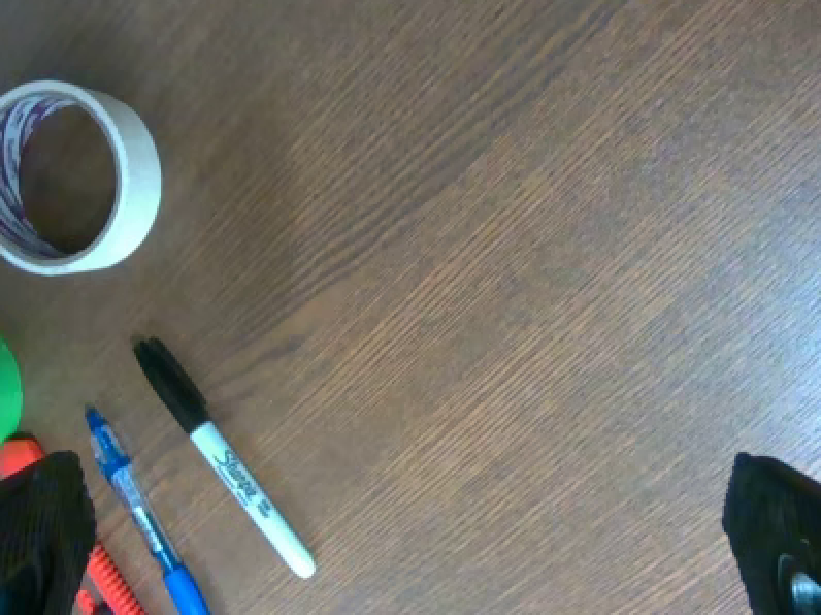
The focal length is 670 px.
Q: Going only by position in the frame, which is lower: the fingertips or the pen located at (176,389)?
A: The fingertips are lower in the frame.
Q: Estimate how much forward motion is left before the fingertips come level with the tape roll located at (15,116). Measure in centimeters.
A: About 24.4 cm.
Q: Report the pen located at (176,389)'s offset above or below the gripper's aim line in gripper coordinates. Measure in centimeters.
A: You'd move 12.7 cm down.
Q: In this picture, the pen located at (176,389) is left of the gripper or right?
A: Left, judging by the image.
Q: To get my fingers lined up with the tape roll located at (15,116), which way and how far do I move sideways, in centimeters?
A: Just about 19.5 cm to the left.
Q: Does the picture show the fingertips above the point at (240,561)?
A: Yes.
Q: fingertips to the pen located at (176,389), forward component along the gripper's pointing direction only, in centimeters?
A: Something like 19.0 cm.
